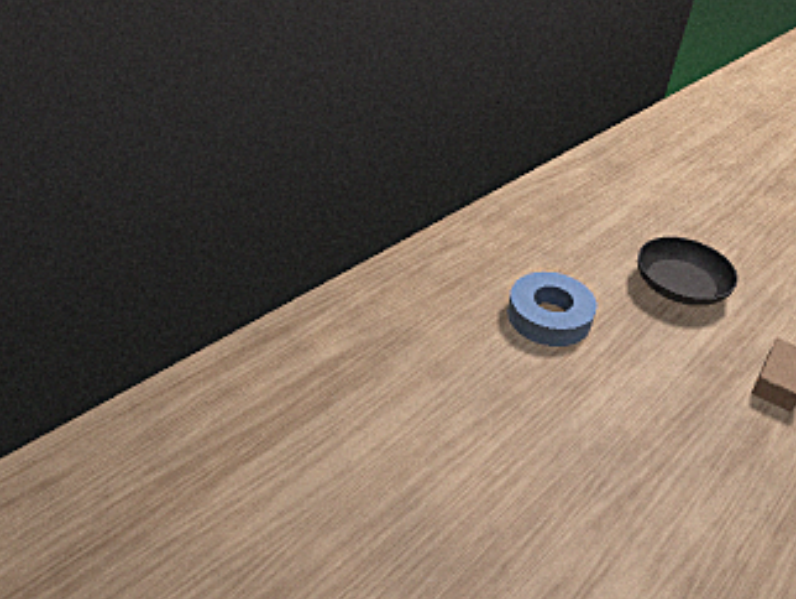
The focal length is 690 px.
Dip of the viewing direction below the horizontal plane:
41°
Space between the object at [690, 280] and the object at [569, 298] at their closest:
56 millimetres
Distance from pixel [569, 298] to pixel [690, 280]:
126 millimetres
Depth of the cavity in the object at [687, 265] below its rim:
17 millimetres
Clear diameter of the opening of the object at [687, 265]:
83 millimetres
